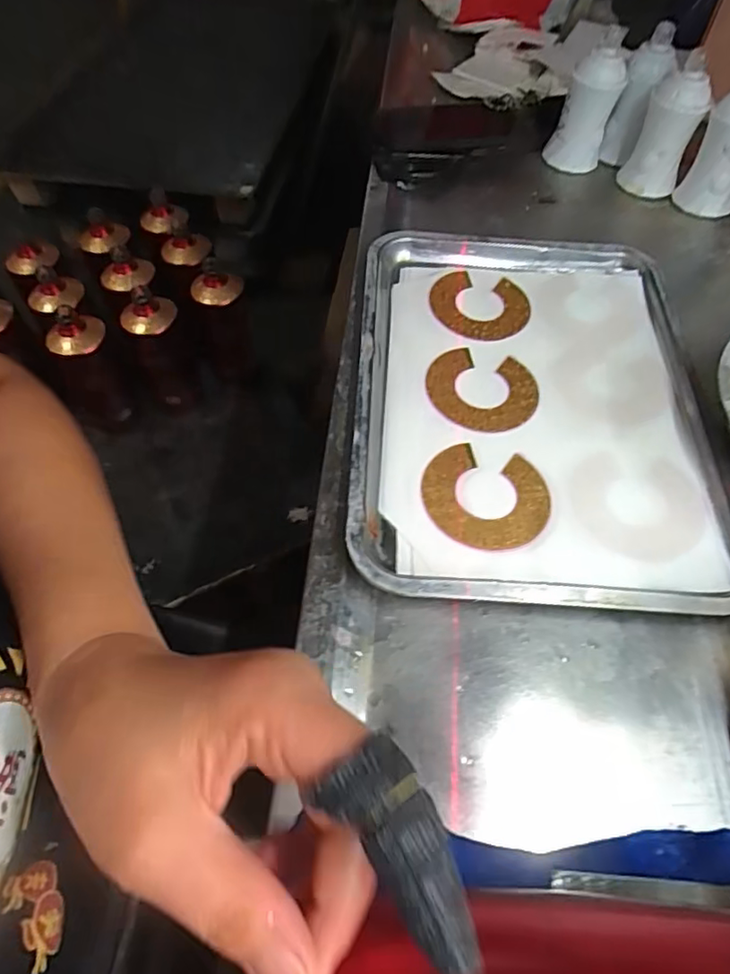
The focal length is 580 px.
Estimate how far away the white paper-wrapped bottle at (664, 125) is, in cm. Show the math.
Edges: (700, 49), (633, 196)
True size ≈ 15.9 cm
Size in the image = sqrt((700 - 633)^2 + (196 - 49)^2) = 162 px
Distance = focal length * true size / size in the image = 580 * 15.9 / 162 = 56.9 cm
